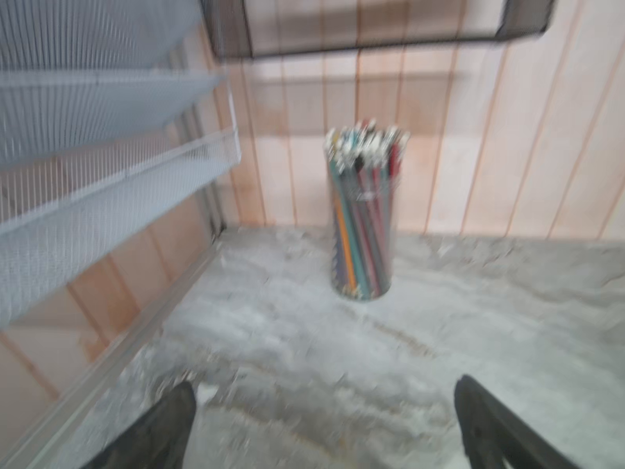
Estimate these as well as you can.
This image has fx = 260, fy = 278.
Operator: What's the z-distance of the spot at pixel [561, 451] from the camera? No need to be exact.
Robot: 7 inches.
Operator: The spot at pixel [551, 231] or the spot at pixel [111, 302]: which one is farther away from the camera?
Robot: I think the spot at pixel [551, 231].
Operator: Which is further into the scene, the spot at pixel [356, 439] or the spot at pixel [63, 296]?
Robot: The spot at pixel [63, 296] is deeper.
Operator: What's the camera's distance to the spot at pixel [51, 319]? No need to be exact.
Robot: 12 inches.
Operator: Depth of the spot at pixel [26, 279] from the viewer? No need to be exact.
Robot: I'd estimate 6 inches.
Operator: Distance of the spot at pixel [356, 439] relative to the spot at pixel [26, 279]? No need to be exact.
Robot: About 10 inches.
